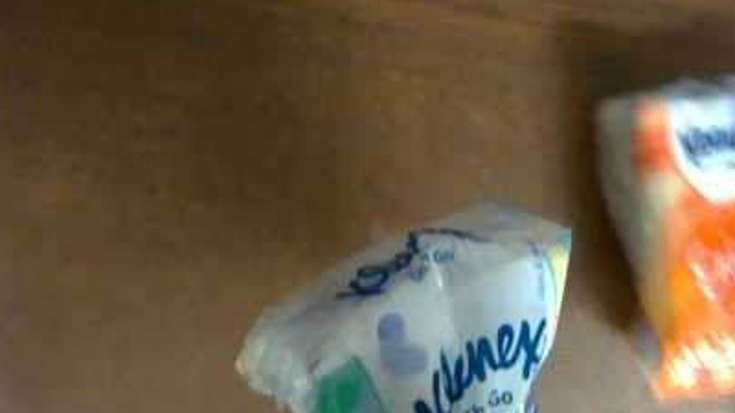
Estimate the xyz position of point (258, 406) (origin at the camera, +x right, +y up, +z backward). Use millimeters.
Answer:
(-31, -57, -171)

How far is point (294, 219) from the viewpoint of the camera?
0.16 m

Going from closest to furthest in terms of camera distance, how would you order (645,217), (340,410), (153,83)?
(340,410) < (645,217) < (153,83)

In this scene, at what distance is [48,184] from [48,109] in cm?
1.9

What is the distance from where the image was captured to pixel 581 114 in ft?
0.52

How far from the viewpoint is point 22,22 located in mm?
159

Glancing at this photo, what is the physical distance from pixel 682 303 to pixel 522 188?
5.1cm

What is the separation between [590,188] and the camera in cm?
16.2

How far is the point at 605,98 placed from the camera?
15.9 cm

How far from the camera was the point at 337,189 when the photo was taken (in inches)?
6.41

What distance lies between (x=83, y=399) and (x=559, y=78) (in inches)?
6.24

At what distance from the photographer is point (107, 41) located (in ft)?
0.52

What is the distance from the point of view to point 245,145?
16.2 cm

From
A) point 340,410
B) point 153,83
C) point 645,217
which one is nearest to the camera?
point 340,410

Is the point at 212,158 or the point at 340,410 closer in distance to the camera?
the point at 340,410

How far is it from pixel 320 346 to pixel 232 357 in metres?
0.10

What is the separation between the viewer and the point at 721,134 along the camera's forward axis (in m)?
0.13

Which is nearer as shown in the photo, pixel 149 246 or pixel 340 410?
pixel 340 410

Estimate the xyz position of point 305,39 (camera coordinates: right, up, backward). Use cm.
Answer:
(-1.5, 4.3, -15.8)

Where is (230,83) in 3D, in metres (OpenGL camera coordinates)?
(-0.035, 0.031, -0.160)

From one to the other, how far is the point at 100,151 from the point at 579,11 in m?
0.13

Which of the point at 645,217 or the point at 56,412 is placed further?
the point at 56,412

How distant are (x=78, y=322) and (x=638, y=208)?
15.1cm
